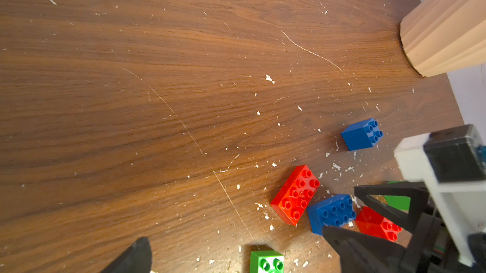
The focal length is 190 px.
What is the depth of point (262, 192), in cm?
23.6
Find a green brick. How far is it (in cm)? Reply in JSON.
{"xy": [266, 260], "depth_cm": 20.1}
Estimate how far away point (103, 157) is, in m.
0.176
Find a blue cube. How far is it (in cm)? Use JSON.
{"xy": [362, 135], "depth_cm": 28.5}
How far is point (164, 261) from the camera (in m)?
0.180
